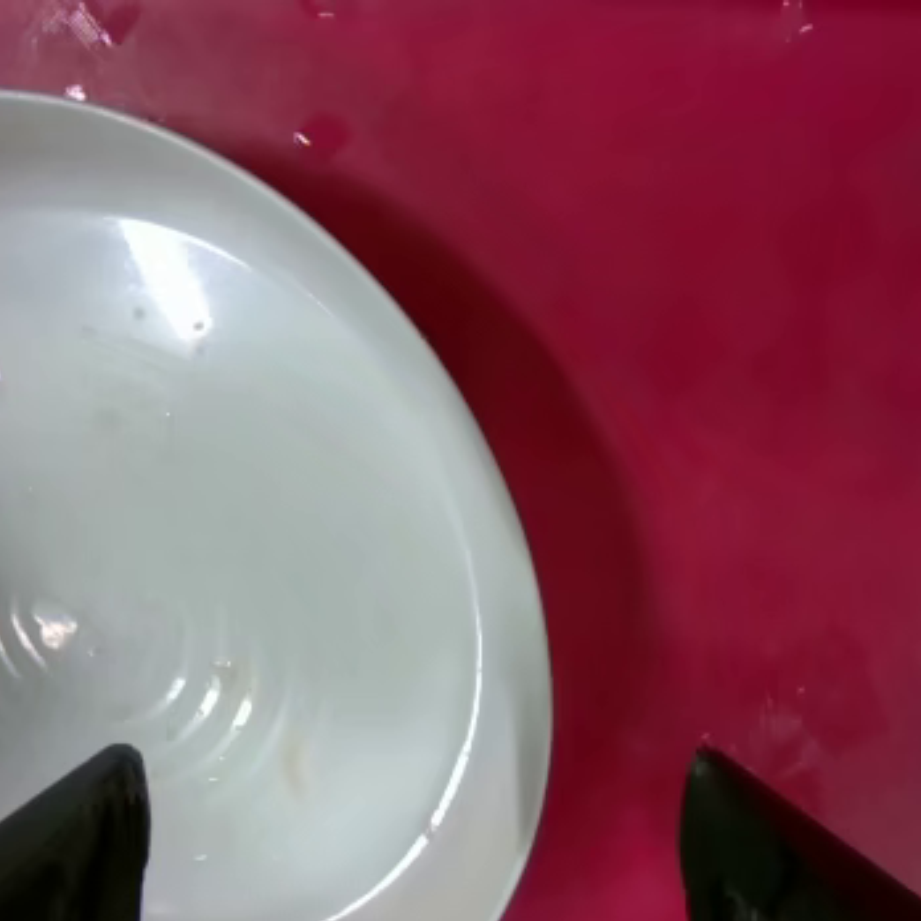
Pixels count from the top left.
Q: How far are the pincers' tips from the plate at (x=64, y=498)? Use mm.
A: about 98 millimetres
